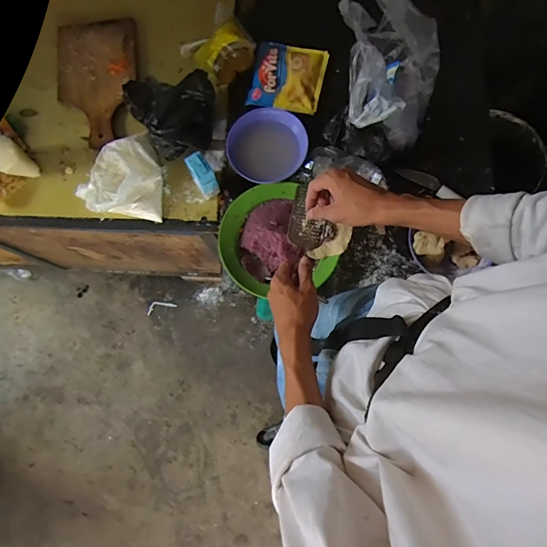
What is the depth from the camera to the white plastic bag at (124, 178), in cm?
74.7
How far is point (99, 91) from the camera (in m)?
0.792
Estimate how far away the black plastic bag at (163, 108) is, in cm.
75.9
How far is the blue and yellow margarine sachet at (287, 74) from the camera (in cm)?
77.8
